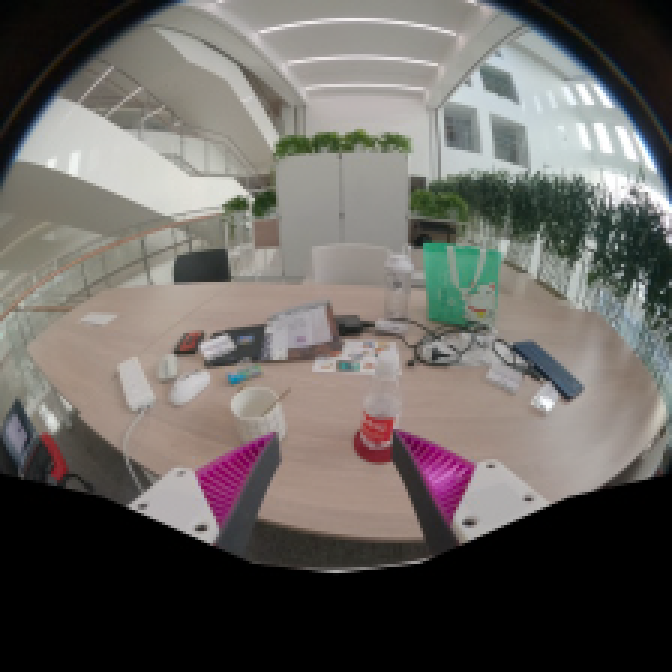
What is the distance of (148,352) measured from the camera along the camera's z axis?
658mm

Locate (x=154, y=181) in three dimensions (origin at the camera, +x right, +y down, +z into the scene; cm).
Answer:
(-315.3, -262.9, 303.4)

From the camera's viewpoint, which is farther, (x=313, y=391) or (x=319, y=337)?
(x=319, y=337)

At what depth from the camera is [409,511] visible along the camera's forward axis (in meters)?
0.296

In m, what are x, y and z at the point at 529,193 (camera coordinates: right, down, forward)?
(2.566, -1.881, 2.358)

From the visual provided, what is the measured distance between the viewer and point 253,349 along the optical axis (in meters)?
0.656

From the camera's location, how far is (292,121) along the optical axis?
5868 millimetres

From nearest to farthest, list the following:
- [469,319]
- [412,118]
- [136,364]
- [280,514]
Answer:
[280,514] < [136,364] < [469,319] < [412,118]

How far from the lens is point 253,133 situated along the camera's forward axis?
4.814m

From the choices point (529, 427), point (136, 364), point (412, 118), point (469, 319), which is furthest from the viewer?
point (412, 118)

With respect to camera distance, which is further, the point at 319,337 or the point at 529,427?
the point at 319,337

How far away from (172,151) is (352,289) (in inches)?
198.55

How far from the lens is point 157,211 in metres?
3.329

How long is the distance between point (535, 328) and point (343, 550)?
4.266 ft

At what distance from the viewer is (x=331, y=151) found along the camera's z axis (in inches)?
101.40

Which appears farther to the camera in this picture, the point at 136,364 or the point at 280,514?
the point at 136,364

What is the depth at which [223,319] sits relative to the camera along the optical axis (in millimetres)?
849

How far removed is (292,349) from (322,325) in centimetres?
11.4

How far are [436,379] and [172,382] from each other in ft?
2.054

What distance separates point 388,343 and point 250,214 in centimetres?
326.2

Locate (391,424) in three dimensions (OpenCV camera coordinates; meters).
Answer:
(0.080, 0.133, 0.367)

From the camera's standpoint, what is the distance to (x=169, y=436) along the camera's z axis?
39.9 centimetres

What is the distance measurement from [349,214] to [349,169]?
0.551 meters
